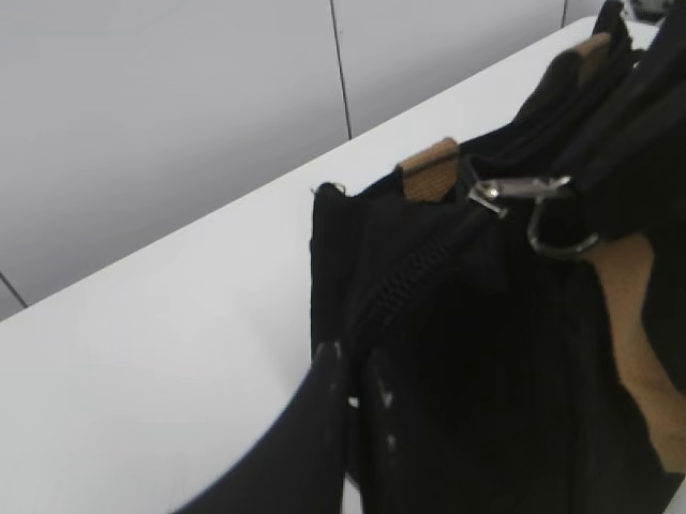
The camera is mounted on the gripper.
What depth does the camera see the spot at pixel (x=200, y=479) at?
Around 317 mm
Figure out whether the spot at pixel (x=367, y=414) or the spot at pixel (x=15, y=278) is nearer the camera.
The spot at pixel (x=367, y=414)
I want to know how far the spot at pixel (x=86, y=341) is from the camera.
Around 413 mm
